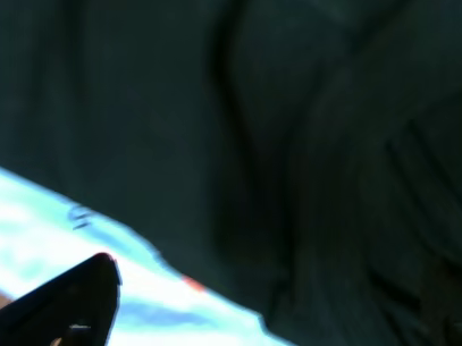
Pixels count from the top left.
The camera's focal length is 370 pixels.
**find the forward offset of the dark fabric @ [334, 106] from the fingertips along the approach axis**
Roughly 80 mm.

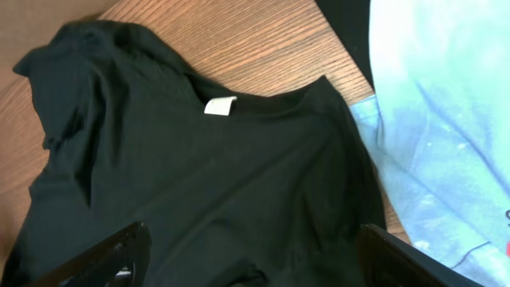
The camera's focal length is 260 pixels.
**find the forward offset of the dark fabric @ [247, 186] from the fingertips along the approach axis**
Roughly 168 mm.

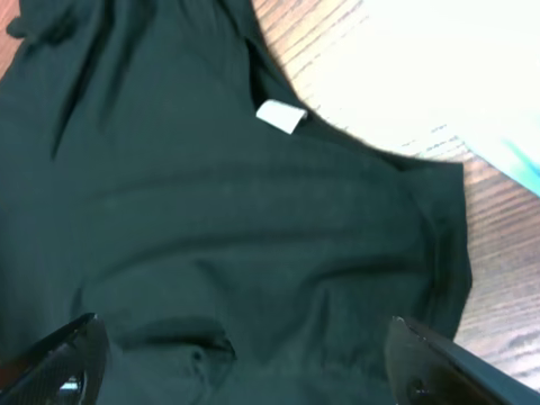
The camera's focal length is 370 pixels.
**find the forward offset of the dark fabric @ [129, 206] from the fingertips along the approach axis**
Roughly 227 mm.

